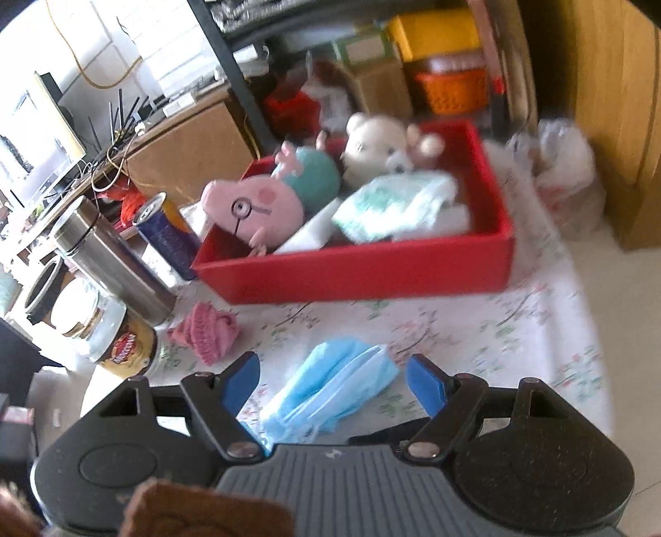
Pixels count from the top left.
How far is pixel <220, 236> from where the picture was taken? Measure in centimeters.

That's 31.6 cm.

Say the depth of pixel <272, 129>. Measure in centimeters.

The camera is 67.8 cm from pixel <272, 129>.

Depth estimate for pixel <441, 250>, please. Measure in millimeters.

Approximately 201 mm.

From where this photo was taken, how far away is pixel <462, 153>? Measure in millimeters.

306 mm or so.

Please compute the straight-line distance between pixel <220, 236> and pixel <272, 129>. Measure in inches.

Around 19.3 in, point to point.

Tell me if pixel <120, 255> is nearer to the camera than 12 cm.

No.

